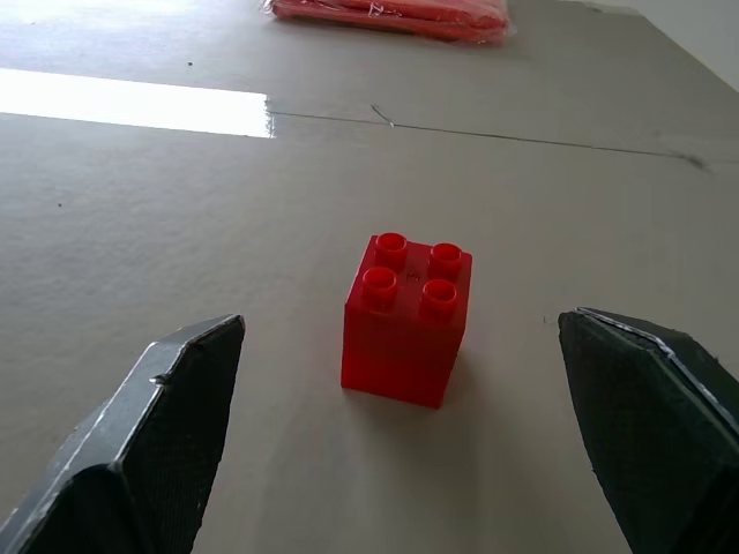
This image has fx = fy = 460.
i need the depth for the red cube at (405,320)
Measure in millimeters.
115
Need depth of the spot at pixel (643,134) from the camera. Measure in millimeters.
281
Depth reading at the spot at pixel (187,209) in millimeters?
187
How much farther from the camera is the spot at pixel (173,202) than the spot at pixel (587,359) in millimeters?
101
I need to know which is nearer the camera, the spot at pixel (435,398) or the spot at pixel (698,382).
spot at pixel (698,382)
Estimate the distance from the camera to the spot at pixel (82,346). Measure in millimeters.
136
